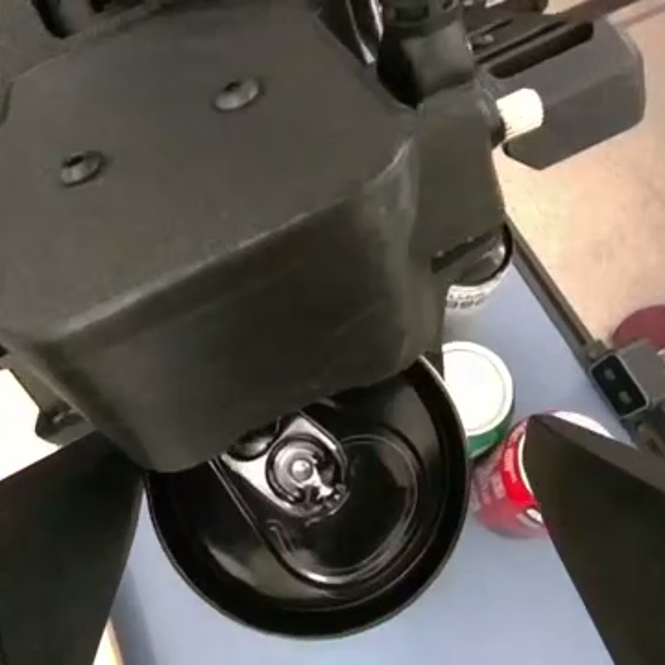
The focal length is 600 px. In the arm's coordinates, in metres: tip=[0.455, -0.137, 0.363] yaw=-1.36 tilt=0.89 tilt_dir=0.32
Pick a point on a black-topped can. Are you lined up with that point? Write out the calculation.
Black-topped can: at (313, 484)
Spot straight below the gripper: (335, 442)
Offset right in the image: about -0.004 m
Offset up in the image: about -0.008 m
Image right, in the arm's axes = (cos(yaw), sin(yaw)) = (cos(-1.36), sin(-1.36)) = (0.209, -0.978)
Image up, in the arm's axes = (-sin(yaw), cos(yaw)) = (0.978, 0.209)
Move = offset right * image right + offset up * image up = -0.004 * (0.209, -0.978) + (-0.008) * (0.978, 0.209) = (-0.009, 0.002) m
New position = tip + move = (0.455, -0.137) + (-0.009, 0.002) = (0.446, -0.135) m
Distance to move = sqrt((-0.009)^2 + 0.002^2) = 0.009 m
Lined up (within 0.02 m)? 0.009 < 0.02, so yes
